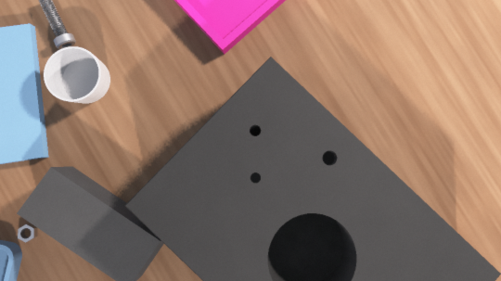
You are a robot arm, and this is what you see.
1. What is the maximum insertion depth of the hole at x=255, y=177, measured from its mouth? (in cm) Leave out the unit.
0.4
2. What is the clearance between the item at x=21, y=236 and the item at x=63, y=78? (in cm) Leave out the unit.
8.1
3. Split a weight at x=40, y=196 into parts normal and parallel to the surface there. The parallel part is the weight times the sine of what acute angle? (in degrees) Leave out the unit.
0
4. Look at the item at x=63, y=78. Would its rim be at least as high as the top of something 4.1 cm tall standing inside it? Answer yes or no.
No.
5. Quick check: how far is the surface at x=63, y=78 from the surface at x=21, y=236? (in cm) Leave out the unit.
10.2
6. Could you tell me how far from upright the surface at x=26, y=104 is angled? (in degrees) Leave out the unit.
90
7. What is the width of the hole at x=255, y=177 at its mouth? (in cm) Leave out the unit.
0.6
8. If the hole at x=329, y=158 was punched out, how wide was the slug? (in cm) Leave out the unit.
0.8
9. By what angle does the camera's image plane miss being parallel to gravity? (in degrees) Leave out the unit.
87
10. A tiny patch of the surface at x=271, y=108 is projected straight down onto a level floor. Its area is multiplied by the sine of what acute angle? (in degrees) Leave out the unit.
90
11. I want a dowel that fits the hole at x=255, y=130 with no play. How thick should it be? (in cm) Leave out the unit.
0.6
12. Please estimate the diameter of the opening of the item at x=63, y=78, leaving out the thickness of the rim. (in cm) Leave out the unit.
3.2
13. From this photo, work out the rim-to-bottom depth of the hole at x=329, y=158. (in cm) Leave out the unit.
1.0
